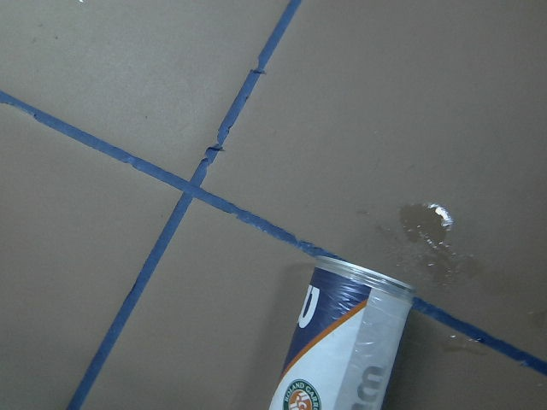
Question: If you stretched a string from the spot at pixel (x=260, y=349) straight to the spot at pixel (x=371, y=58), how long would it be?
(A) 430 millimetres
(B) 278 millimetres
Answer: (B) 278 millimetres

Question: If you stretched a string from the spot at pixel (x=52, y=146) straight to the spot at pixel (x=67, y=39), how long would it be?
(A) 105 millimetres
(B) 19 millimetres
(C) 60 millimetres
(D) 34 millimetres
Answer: (A) 105 millimetres

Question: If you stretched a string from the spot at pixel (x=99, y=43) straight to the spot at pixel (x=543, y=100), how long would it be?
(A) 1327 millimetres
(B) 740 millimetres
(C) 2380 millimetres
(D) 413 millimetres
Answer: (D) 413 millimetres

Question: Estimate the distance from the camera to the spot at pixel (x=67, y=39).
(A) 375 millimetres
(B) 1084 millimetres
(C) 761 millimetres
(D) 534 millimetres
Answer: (A) 375 millimetres

